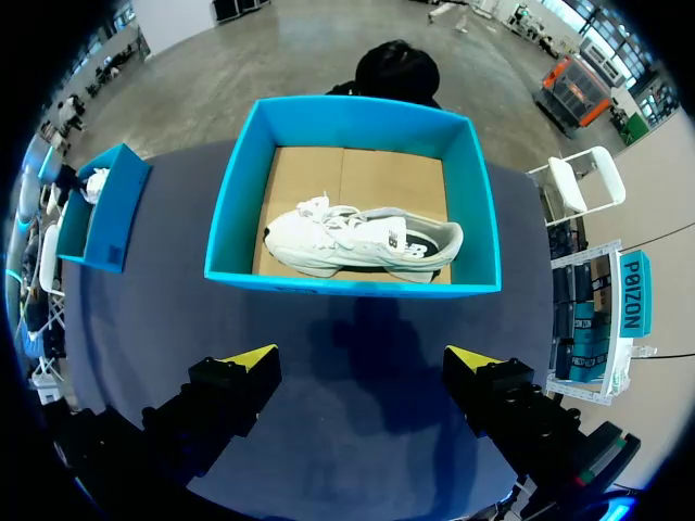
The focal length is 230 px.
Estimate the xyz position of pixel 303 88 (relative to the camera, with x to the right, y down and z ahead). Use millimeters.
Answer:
(-480, -1448, 1393)

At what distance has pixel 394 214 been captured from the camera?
12.01 inches

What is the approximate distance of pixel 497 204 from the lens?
0.444 m

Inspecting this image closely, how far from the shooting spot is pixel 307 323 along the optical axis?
0.363 m

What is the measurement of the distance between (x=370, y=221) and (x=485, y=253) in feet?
0.552

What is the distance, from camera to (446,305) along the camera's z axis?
39.0 centimetres

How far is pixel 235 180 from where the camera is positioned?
0.875 feet

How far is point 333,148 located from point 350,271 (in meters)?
0.255

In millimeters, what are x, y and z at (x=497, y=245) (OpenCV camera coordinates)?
(183, -28, 270)

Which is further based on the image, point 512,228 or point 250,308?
point 512,228

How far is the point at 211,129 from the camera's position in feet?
4.086

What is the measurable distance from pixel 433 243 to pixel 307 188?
0.246 m

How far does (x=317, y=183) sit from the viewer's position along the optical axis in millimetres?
402

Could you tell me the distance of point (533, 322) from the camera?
403mm

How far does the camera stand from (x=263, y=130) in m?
0.322

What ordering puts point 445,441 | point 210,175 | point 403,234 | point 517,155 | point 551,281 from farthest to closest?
point 517,155 > point 551,281 > point 210,175 > point 445,441 > point 403,234

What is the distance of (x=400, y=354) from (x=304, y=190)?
0.339 metres

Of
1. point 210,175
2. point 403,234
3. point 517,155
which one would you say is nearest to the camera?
point 403,234

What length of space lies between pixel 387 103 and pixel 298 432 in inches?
23.04

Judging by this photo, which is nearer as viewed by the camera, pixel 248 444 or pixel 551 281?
pixel 248 444

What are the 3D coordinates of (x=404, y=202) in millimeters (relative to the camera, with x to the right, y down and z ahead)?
(78, -121, 412)

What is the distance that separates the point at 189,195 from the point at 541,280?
0.832m

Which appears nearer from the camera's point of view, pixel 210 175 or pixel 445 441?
pixel 445 441
